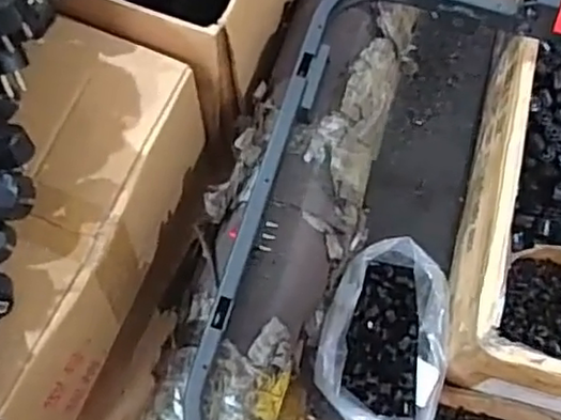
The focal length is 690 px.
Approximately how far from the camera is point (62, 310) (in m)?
0.522

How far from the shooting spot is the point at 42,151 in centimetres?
56.9

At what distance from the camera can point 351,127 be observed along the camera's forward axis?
2.115ft

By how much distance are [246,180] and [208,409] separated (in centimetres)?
19.9

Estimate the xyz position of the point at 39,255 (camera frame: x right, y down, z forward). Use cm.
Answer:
(-18.4, 3.5, 53.8)

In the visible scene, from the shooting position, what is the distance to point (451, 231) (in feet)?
2.660

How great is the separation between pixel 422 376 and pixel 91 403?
0.338 meters

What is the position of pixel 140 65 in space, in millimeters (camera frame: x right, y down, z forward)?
(-118, -122, 586)

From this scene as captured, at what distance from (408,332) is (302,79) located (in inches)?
11.46

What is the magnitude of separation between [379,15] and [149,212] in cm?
29.7

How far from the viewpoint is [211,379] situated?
557 millimetres

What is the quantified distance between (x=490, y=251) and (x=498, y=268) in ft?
0.055

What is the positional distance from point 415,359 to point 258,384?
212mm

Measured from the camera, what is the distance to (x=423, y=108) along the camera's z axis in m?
0.875

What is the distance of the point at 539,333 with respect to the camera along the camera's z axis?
710 mm

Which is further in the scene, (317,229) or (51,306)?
(317,229)

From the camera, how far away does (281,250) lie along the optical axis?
0.601 meters

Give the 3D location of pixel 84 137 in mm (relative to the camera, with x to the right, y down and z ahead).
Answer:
(-160, -60, 571)

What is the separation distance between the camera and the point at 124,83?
0.582 m
